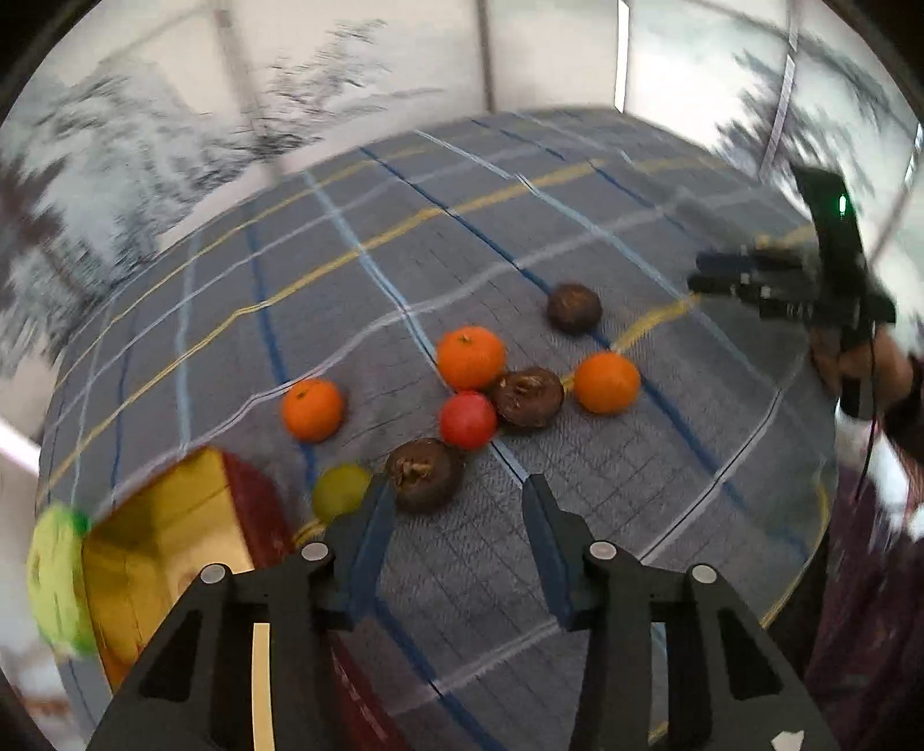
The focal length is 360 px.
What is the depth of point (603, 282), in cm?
25.8
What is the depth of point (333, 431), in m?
0.20
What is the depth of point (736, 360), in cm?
21.0
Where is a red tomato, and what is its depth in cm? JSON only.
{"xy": [466, 415], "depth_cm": 18.1}
